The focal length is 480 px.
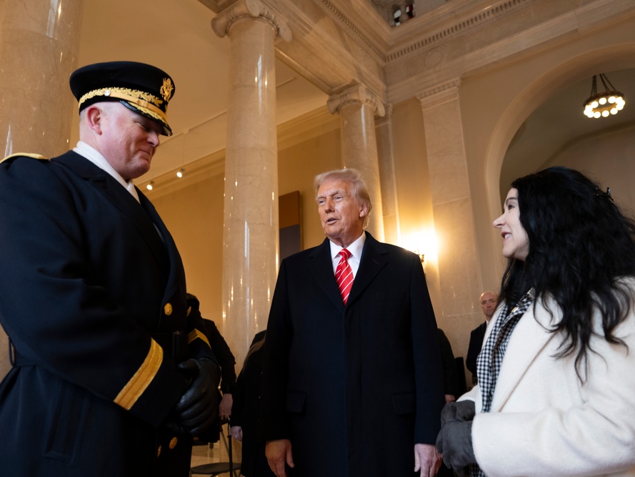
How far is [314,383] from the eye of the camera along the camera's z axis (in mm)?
2084

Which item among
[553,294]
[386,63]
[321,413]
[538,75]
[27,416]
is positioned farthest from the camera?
[386,63]

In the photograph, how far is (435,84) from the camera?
830 centimetres

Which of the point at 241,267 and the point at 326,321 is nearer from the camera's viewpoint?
the point at 326,321

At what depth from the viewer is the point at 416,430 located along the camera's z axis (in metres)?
1.96

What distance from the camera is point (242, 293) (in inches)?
203

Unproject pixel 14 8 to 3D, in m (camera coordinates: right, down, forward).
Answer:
(-2.16, -1.63, 3.42)

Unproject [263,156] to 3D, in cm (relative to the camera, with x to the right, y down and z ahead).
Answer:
(-63, -97, 565)

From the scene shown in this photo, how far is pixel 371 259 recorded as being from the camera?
7.44 feet

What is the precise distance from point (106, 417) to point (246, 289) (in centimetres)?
394

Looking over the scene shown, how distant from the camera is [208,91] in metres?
9.62

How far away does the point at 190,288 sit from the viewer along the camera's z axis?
40.7ft

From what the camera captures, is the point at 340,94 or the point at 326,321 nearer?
the point at 326,321

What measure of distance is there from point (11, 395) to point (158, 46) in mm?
8183

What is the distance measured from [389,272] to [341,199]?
436 mm

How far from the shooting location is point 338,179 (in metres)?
2.44

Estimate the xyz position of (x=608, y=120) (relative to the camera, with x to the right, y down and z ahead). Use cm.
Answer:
(688, -279, 1128)

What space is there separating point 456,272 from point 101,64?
665 centimetres

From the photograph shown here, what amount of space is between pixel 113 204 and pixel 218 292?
1033cm

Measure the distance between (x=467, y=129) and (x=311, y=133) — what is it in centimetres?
369

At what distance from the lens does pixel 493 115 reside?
25.6 feet

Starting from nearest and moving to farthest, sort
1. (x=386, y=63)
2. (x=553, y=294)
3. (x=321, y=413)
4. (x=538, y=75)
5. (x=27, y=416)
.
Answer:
(x=27, y=416)
(x=553, y=294)
(x=321, y=413)
(x=538, y=75)
(x=386, y=63)

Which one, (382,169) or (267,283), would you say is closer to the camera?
(267,283)
